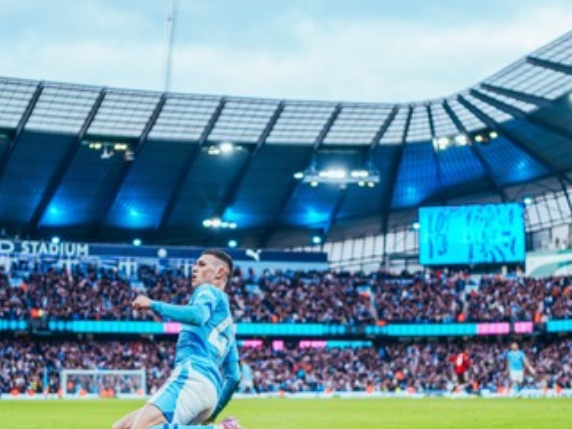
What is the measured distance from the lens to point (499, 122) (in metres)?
55.2

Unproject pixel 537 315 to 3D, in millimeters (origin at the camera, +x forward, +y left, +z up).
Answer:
(55508, -15359, -6255)

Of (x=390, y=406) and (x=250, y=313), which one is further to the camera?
(x=250, y=313)

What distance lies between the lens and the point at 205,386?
25.3 feet

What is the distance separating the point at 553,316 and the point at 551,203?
11.1 meters

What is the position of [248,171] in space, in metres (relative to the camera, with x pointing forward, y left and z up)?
(58.67, 2.58, 2.91)

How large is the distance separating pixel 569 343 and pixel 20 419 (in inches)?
1788

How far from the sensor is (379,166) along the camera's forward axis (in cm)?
6129

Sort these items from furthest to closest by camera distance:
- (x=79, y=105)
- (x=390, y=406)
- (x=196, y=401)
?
(x=79, y=105) > (x=390, y=406) > (x=196, y=401)

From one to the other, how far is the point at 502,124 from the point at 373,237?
54.1 feet

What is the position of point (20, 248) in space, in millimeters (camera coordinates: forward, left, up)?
(54623, 17294, -2192)

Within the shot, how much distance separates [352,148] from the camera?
58.6 m

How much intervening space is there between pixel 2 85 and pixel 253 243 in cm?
2820

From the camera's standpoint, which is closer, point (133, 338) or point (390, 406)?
point (390, 406)

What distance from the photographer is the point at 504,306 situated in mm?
56924

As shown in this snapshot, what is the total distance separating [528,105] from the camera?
2054 inches

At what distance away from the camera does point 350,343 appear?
58343 mm

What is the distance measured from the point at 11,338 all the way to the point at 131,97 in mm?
16519

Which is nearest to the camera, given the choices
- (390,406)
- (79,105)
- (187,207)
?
(390,406)

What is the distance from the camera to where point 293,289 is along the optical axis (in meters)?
58.3

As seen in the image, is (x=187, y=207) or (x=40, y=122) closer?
(x=40, y=122)

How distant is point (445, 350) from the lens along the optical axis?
57941 mm

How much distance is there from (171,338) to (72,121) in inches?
608
